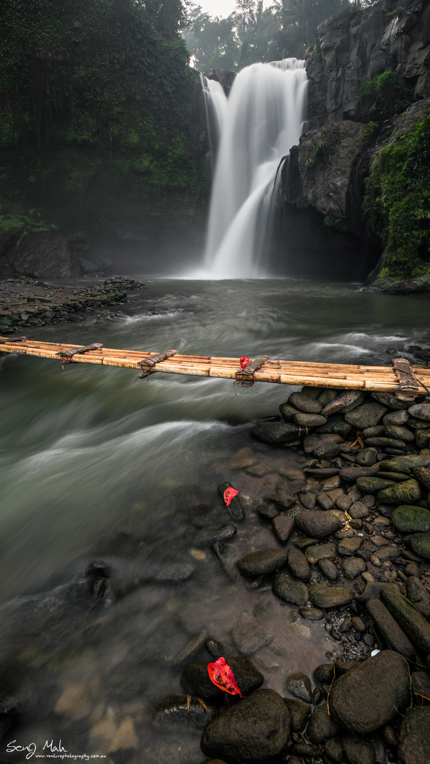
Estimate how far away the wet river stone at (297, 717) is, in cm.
169.0
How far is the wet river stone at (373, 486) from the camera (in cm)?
291.6
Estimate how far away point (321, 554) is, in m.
2.49
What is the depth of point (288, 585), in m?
2.29
